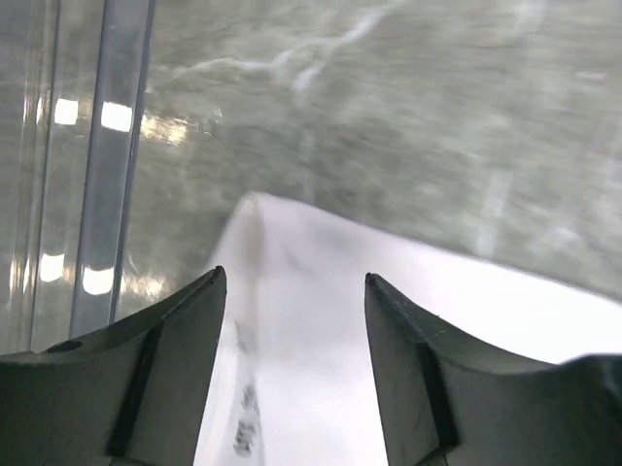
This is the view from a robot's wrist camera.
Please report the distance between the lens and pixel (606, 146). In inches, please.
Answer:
10.2 in
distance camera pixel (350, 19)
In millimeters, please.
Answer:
204 mm
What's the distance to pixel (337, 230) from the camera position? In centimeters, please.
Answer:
22.8 cm
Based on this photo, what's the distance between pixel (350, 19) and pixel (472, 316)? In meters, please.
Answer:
0.203 m
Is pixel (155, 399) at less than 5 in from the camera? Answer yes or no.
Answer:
yes
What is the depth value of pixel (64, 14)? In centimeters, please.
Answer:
17.5 cm
